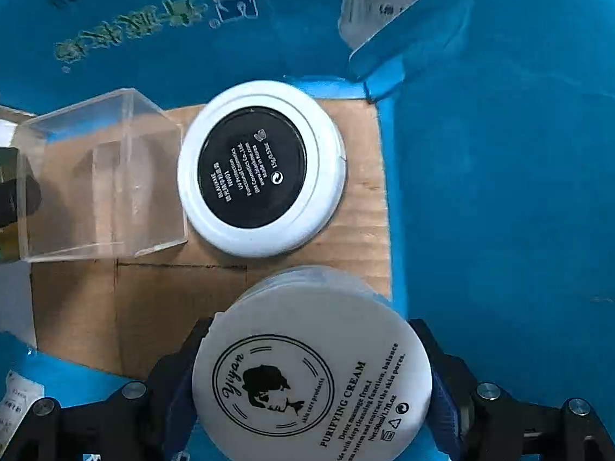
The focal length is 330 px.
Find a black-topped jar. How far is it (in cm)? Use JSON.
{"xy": [261, 167], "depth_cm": 12.5}
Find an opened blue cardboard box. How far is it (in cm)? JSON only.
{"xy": [503, 194], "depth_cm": 9.6}
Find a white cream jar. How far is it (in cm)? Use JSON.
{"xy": [313, 389], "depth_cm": 7.9}
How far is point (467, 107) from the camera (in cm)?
10.5
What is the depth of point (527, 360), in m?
0.09
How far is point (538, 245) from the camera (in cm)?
8.4
